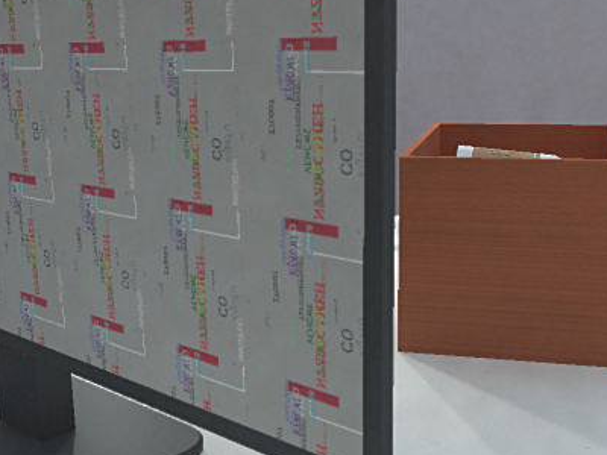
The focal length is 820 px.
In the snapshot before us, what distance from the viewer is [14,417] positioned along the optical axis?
21.90 inches

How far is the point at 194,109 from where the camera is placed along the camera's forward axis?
0.369 metres

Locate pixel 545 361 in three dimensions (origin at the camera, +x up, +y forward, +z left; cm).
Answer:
(-11.2, 68.2, -20.1)

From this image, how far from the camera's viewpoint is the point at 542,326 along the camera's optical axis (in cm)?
67.6

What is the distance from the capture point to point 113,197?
422mm

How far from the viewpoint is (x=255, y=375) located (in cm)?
37.4

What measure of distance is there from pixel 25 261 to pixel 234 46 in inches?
8.69

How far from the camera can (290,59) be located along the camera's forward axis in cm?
32.7

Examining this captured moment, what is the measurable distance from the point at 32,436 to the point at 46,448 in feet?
0.067

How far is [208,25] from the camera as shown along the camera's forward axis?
1.163 ft

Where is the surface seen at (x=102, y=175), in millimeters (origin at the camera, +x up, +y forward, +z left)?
(27, 424, 103)

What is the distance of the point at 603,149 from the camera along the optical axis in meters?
0.913
